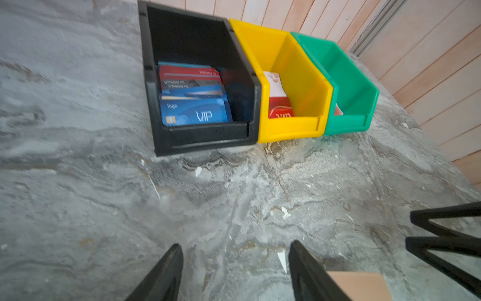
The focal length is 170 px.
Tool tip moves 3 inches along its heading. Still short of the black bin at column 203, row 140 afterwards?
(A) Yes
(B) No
A
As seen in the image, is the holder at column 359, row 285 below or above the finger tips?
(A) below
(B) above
A
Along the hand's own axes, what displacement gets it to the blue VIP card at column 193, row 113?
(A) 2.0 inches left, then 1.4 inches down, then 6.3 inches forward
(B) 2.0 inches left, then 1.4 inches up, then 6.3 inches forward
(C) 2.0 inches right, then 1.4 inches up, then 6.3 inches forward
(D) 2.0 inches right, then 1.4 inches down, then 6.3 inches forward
B
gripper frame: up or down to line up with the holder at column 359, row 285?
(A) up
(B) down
B
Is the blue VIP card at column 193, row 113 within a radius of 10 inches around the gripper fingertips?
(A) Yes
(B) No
A
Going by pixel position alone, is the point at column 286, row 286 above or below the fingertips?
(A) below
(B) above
A
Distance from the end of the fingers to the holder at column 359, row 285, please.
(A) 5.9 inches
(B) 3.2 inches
A
